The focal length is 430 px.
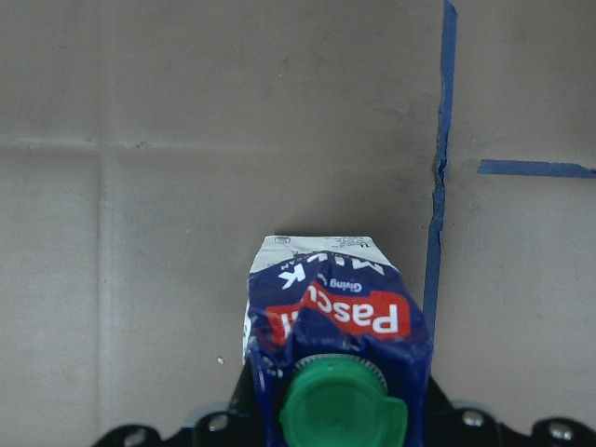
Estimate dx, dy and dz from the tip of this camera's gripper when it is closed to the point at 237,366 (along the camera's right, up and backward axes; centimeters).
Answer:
(-5.8, -4.7, -15.9)

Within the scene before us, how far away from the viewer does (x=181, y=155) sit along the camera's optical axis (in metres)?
0.303

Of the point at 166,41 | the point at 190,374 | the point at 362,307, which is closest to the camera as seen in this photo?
the point at 362,307

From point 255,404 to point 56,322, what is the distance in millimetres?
248

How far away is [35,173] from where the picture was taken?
0.994 feet

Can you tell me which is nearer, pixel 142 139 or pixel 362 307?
pixel 362 307

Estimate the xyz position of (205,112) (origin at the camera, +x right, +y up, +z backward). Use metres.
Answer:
(-0.065, 0.078, -0.301)

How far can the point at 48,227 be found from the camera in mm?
307

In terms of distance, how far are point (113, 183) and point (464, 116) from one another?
0.252m

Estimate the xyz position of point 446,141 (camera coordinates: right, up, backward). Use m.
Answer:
(0.104, 0.059, -0.305)

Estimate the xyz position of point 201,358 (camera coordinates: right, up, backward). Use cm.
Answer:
(-7.2, -9.9, -31.8)

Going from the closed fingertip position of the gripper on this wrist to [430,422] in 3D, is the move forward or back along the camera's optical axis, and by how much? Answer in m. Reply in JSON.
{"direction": "back", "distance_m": 0.041}

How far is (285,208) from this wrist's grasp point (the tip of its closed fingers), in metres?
0.165

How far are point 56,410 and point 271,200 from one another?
0.224 meters

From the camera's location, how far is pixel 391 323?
0.146 meters

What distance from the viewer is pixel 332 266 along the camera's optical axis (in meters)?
0.176

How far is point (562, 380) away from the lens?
324 millimetres

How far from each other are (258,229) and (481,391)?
20.6cm

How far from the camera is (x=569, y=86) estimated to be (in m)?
0.303

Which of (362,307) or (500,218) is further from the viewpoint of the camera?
(500,218)

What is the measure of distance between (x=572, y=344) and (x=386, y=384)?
0.263 metres

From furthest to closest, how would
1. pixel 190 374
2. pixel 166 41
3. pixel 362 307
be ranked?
pixel 190 374
pixel 166 41
pixel 362 307

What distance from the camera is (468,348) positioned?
12.60 inches

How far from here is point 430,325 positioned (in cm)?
31.8

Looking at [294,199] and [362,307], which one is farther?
[294,199]

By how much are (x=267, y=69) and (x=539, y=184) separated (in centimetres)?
20.9

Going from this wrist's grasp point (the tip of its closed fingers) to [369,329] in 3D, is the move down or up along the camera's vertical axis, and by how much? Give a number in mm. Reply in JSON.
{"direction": "up", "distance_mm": 23}
